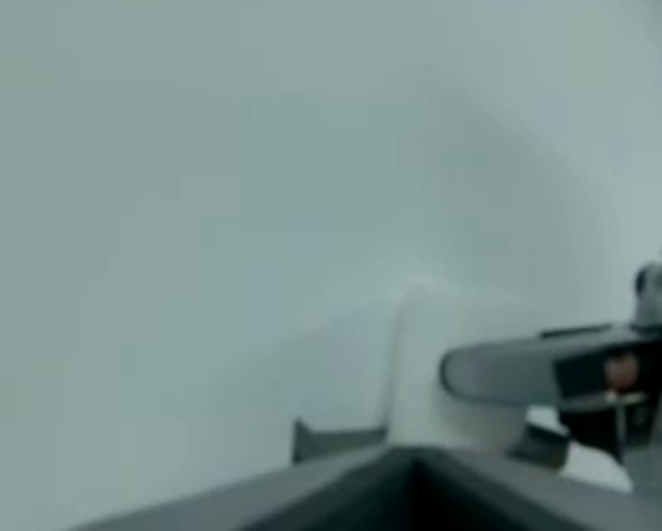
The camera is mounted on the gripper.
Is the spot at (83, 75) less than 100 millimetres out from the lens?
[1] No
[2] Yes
1
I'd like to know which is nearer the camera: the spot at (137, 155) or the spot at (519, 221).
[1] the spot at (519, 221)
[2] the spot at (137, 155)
2
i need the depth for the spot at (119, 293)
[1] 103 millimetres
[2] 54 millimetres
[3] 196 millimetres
3
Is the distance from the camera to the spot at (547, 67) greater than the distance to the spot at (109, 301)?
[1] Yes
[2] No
1
